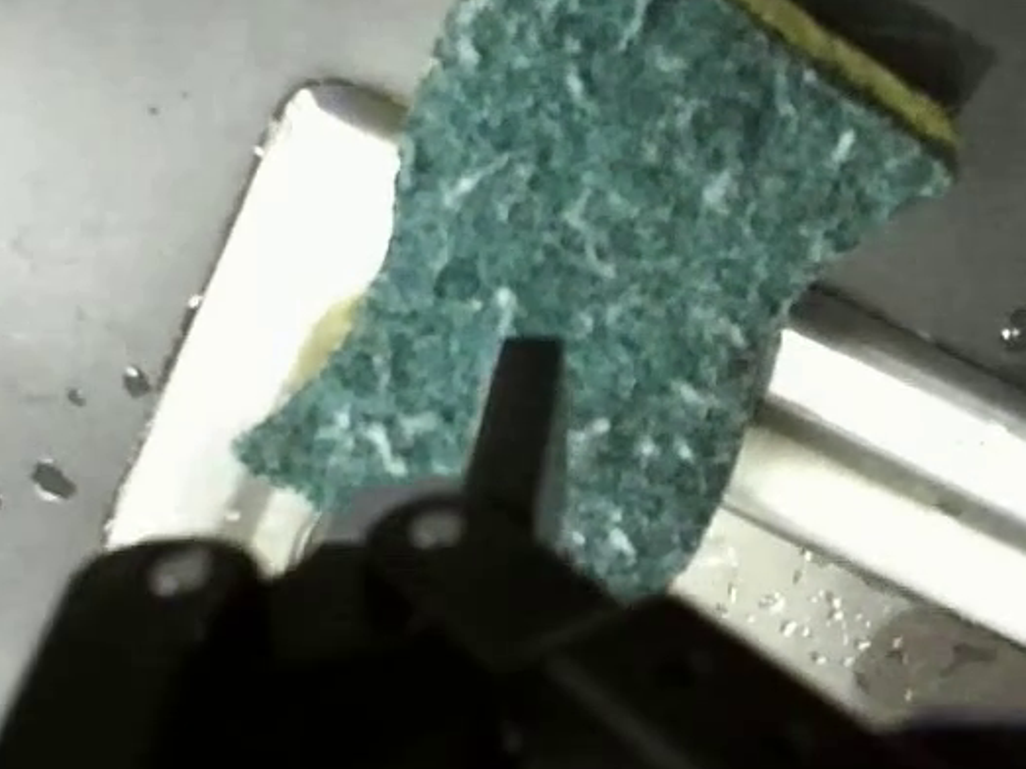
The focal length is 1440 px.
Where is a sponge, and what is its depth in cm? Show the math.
Position in the image: (666, 144)
Endpoints: (403, 151), (759, 398)
Size in pixels = sqrt((759 - 403)^2 + (398 - 151)^2) = 433 px
True size: about 6.5 cm
Depth = focal length * true size / size in pixels = 1440 * 6.5 / 433 = 21.6 cm
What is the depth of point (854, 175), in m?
0.203
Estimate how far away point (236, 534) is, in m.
0.280
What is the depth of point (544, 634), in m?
0.097
